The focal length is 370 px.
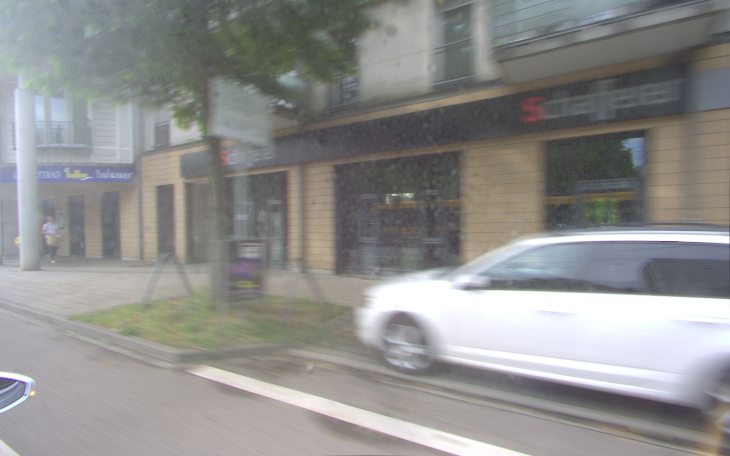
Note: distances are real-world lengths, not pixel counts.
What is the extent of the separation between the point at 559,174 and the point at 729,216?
9.85 m

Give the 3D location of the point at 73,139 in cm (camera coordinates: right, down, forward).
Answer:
(-1153, -362, 1477)

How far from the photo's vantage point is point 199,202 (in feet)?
47.5

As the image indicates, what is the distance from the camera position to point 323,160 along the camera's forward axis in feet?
34.3

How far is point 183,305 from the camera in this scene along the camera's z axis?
6196 millimetres

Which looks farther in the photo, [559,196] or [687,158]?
[559,196]

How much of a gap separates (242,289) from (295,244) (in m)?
5.87

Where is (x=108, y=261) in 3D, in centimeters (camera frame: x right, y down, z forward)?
(-1047, 105, 1523)

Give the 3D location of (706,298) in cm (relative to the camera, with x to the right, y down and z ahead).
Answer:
(250, 45, 274)

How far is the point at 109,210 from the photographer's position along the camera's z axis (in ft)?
58.1

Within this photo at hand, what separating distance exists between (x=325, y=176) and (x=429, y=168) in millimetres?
5246

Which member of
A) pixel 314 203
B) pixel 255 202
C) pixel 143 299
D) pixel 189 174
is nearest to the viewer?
pixel 143 299

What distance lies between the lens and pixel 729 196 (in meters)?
6.17

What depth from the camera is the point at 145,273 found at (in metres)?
11.5

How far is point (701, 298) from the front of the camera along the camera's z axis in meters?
2.63

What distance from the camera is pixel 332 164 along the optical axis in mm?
10373

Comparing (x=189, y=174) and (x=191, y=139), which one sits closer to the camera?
(x=191, y=139)

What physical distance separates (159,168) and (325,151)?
8477 mm

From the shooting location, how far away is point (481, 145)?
8219 millimetres

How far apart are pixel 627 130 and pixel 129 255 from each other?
18.0 m

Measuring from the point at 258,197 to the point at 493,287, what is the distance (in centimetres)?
1237

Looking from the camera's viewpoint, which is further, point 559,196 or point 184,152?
point 559,196

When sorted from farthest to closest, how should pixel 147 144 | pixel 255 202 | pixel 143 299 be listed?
pixel 147 144 > pixel 255 202 > pixel 143 299
